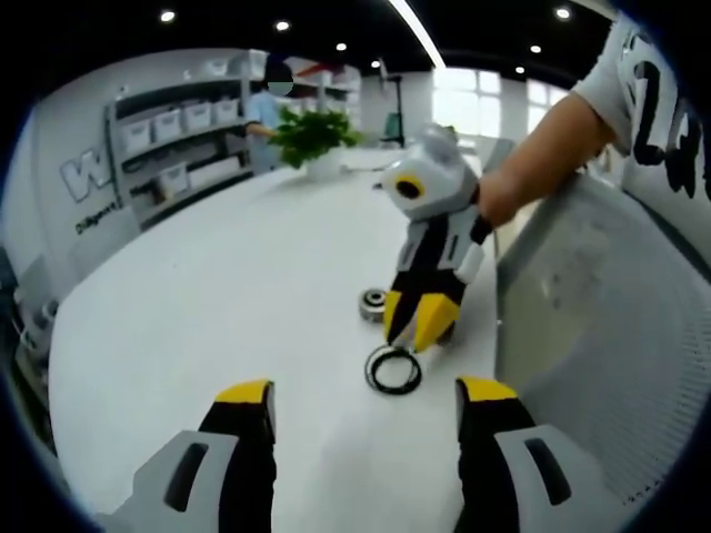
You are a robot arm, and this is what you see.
How far from the camera would you say the spot at pixel x=487, y=190 is? Reply in plain English.
Answer: The depth of the spot at pixel x=487, y=190 is 21.2 cm.
Checking: how far is the spot at pixel x=510, y=215 from my camera right now? Reply in plain English.
Answer: The distance between the camera and the spot at pixel x=510, y=215 comes out to 22.2 cm.
Which lies at the greater depth: the spot at pixel x=506, y=354 or the spot at pixel x=464, y=132? Reply in plain English.
Answer: Between the spot at pixel x=506, y=354 and the spot at pixel x=464, y=132, the one lying at greater depth is the spot at pixel x=464, y=132.
What's the depth to the spot at pixel x=313, y=104? Reply in plain English.
Answer: The z-distance from the camera to the spot at pixel x=313, y=104 is 279.5 cm.
Depth check: is the spot at pixel x=384, y=104 in front of the spot at pixel x=513, y=203 from the camera's point of view? Yes or no?
Answer: No.
